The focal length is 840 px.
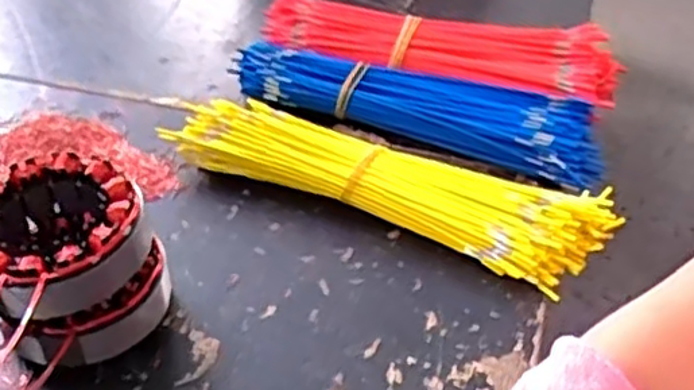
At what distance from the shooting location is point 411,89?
571mm

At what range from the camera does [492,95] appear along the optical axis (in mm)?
567

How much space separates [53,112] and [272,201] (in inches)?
7.22

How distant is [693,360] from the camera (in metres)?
0.27

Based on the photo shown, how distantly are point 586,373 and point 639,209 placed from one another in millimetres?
1174

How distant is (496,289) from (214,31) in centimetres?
34.4

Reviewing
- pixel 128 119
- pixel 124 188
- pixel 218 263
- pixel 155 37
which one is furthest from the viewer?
pixel 155 37

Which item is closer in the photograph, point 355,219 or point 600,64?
point 355,219

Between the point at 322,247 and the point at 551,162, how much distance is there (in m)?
0.16

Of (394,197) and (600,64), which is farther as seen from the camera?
(600,64)

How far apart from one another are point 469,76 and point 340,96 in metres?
0.09

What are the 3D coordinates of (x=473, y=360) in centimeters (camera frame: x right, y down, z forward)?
(6.3, 8.3, 42.0)

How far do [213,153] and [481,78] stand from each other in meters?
0.19

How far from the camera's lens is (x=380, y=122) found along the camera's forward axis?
564 mm

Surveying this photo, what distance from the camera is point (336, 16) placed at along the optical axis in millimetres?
633

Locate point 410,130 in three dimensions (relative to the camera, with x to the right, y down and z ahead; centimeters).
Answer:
(4.2, -4.3, 56.0)

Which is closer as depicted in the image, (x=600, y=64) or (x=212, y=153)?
(x=212, y=153)

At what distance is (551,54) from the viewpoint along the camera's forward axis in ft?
1.96

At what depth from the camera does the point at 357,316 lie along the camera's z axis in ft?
1.47

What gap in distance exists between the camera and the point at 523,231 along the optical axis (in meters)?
0.47

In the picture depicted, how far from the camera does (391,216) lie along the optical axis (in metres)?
0.50

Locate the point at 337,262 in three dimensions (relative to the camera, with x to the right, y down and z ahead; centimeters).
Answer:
(-0.5, 3.8, 48.0)

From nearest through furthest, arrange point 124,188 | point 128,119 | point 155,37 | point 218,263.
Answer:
point 124,188 → point 218,263 → point 128,119 → point 155,37
